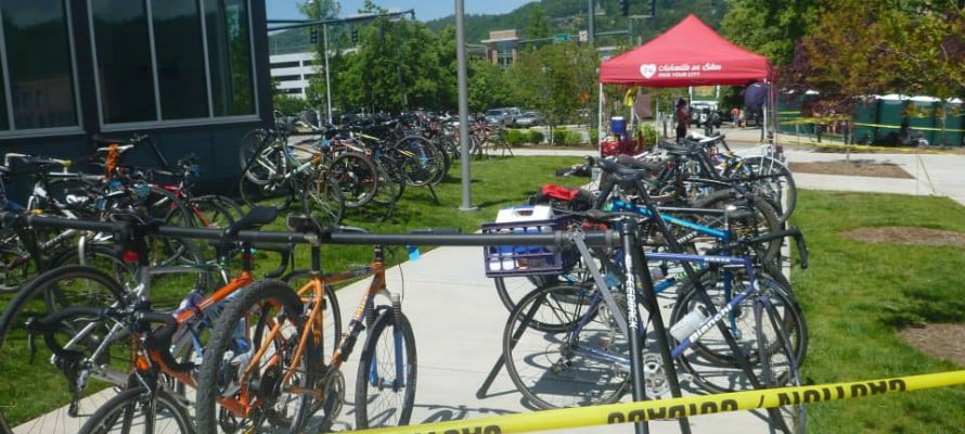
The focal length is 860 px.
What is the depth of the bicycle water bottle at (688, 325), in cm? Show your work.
Edge pixels: (673, 337), (706, 309)
Physical size ≈ 20.1 cm
Apparent size = sqrt((706 - 673)^2 + (337 - 309)^2) = 43 px
Distance = focal length * physical size / apparent size = 860 * 20.1 / 43 = 402.0 cm
